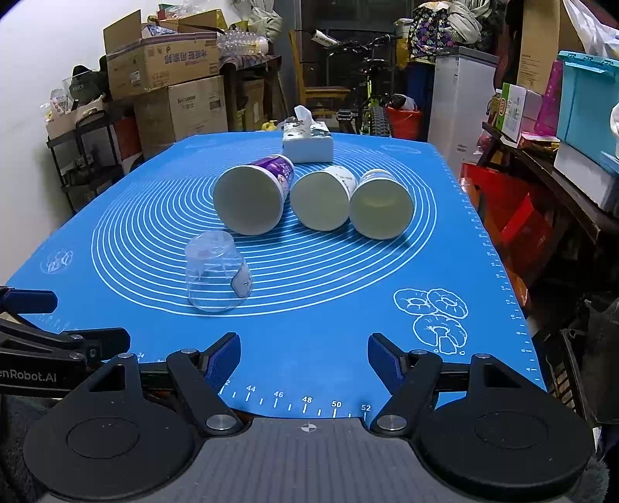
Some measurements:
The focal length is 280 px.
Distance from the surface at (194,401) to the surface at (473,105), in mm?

1551 mm

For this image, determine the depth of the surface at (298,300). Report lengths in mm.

240 mm

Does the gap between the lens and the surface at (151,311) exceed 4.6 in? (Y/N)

Y

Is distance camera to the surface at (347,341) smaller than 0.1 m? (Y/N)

N

